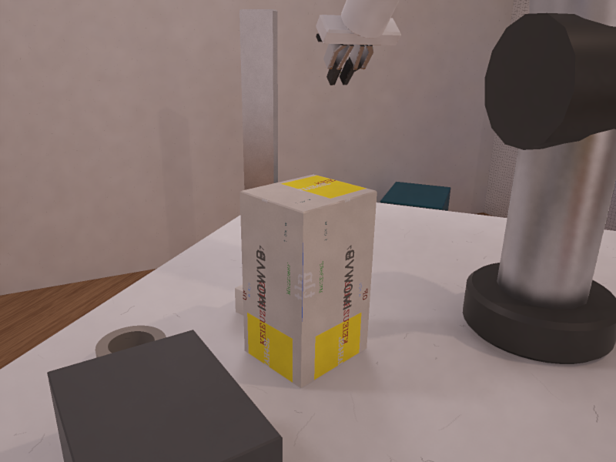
- How far into the scene is the box near (306, 273), counting from the camera?
- Approx. 32.6 cm
- How far off is the surface at (68, 258) from whoever took this picture?
- Approx. 245.5 cm
- Depth of the surface at (353, 292) from the viewer?
- Approx. 36.7 cm
- Camera-to-surface at (205, 102) range?
- Approx. 251.4 cm
- What's the distance to the surface at (265, 76) from the camera position?
- Approx. 170.7 cm
- Compute the depth of the surface at (306, 5) in camera coordinates.
- Approx. 258.8 cm
- Depth of the surface at (599, 190) from the viewer?
- Approx. 36.2 cm
- Guess how far the surface at (364, 284) is from the lens.
- Approx. 37.5 cm
